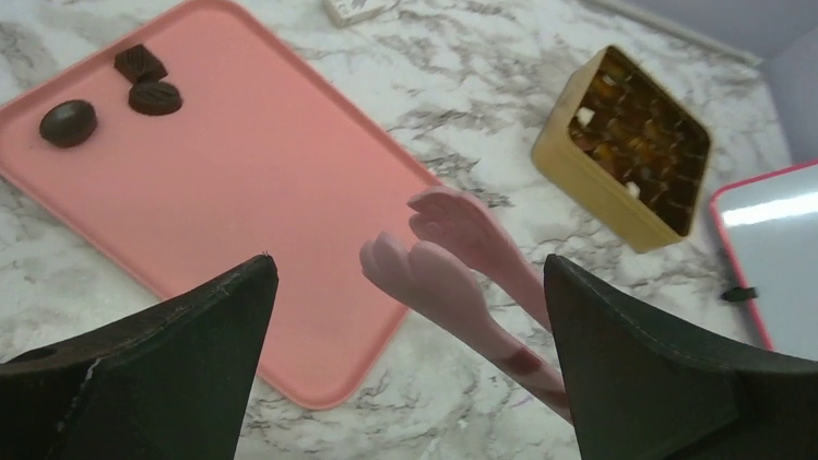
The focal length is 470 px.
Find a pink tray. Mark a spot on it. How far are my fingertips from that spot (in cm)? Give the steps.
Where the fingertips would meet: pixel (408, 265), depth ≈ 14.9 cm
Pink tray: pixel (268, 172), depth ≈ 38.2 cm
Ahead = object depth − fingertip depth = 38.2 − 14.9 = 23.3 cm
Right of the fingertips ≈ -12.5 cm
Down from the fingertips ≈ -4.6 cm
Distance = √(ahead² + right² + down²) = √(23.3² + (-12.5)² + (-4.6)²) = 26.8 cm
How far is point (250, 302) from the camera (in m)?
0.13
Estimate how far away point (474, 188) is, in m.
0.47
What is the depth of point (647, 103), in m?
0.56
